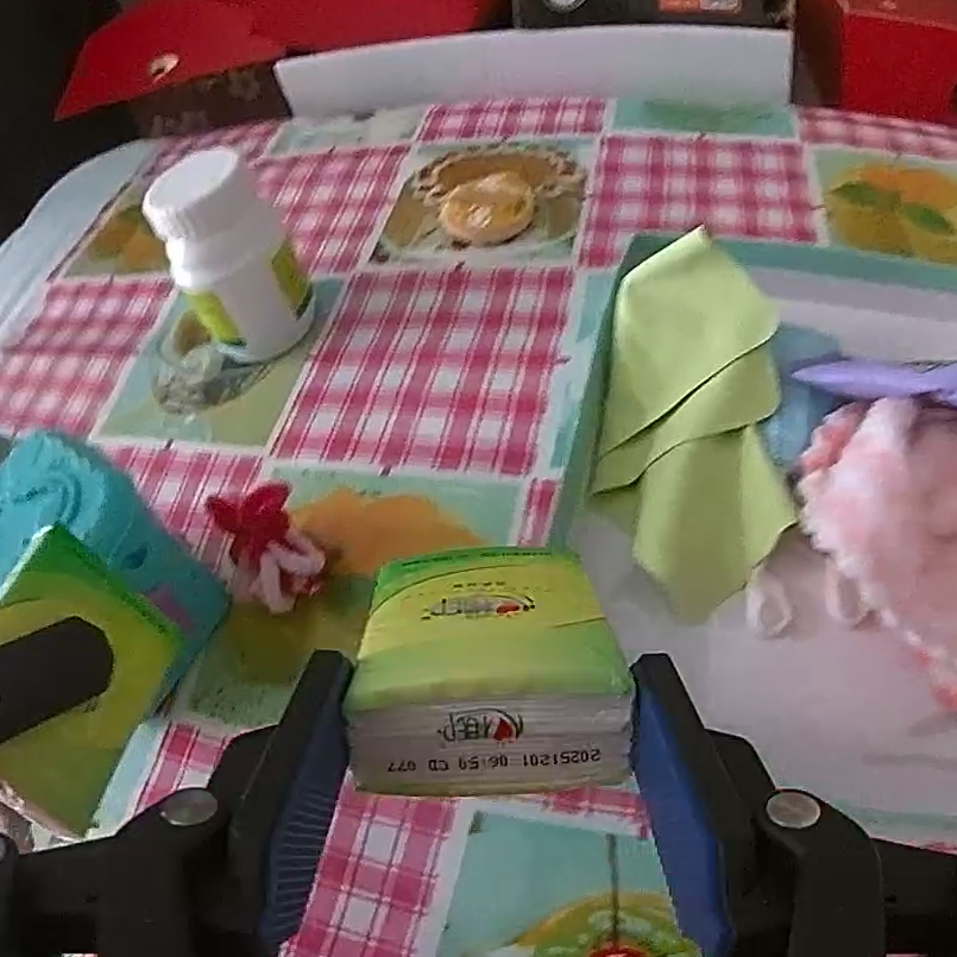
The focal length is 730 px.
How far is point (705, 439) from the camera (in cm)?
24.8
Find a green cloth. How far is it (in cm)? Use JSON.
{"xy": [690, 479], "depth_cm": 24.3}
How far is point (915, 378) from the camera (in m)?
0.207
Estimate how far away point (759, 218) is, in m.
0.347
